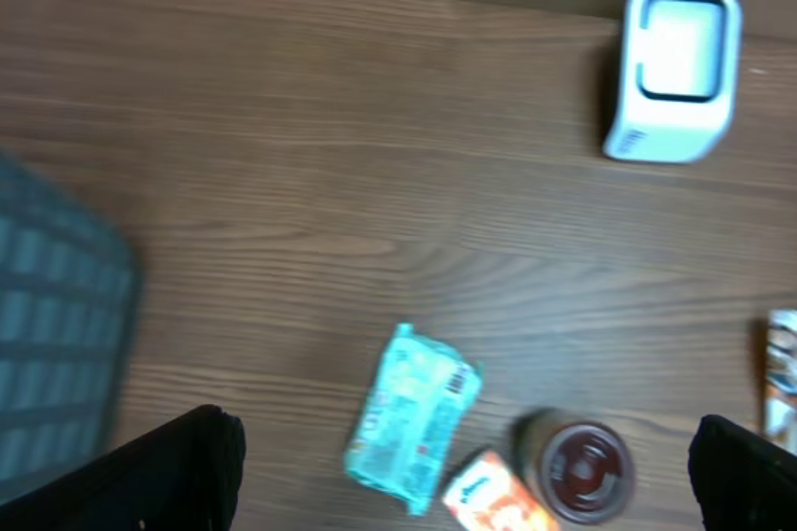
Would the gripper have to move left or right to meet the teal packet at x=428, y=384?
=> For the teal packet at x=428, y=384, it's left.
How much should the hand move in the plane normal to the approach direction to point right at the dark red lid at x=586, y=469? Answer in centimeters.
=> Move 7.9 cm right and 17.7 cm down.
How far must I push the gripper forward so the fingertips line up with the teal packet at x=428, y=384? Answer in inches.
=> 8.7 in.
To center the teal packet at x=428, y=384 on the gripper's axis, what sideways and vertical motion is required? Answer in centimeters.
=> Move the gripper 2.6 cm left and 17.2 cm down.
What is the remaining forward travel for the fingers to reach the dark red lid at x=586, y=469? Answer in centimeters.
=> 14.5 cm or so.
